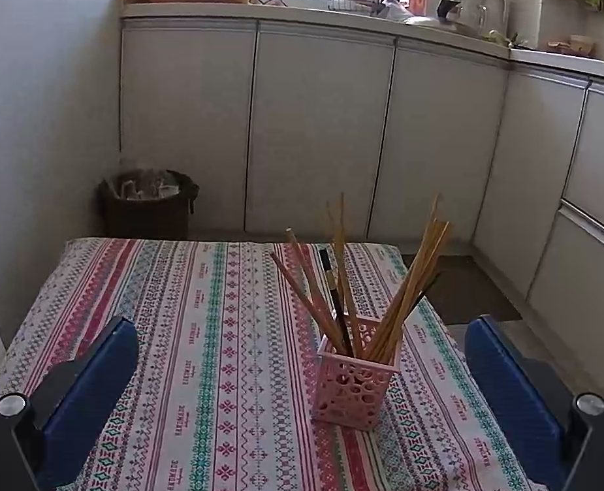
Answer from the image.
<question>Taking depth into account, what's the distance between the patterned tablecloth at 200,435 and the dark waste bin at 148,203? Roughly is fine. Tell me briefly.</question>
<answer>Approximately 67 cm.</answer>
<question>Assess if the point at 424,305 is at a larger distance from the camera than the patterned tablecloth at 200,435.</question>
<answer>Yes.</answer>
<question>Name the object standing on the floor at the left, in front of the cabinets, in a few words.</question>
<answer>A dark waste bin</answer>
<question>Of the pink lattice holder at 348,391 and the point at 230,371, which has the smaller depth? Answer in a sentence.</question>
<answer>It's the pink lattice holder at 348,391.</answer>
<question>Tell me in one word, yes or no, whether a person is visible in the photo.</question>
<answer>No</answer>
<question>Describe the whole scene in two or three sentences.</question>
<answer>A table covered with a colorful striped, patterned cloth stands in a kitchen, with a pink perforated holder full of chopsticks on it. Behind it are pale cabinets under a cluttered countertop, with a dark waste bin on the floor at the left. Two blue gripper fingers reach in from the left and right edges.</answer>
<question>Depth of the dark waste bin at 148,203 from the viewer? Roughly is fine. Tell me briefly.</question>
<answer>91 cm from the camera.</answer>
